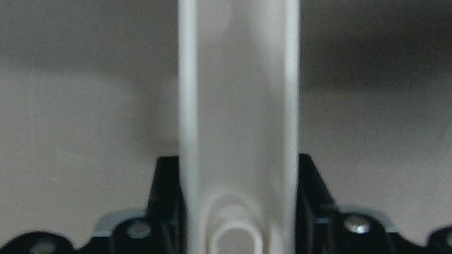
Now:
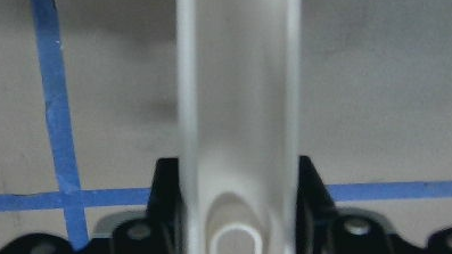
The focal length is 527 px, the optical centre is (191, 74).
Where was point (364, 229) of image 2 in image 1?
on the gripper
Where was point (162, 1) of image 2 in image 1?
out of view
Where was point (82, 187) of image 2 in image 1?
out of view
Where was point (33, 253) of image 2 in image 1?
on the gripper
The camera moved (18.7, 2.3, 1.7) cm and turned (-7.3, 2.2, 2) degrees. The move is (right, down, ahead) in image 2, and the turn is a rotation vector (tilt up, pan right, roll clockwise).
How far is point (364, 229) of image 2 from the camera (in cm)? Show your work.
Match in image 1: it moves with the camera, so can't triangulate
Depth ≈ 10.7 cm
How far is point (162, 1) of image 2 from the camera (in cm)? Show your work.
Match in image 1: out of view, so can't triangulate
Depth ≈ 20.6 cm
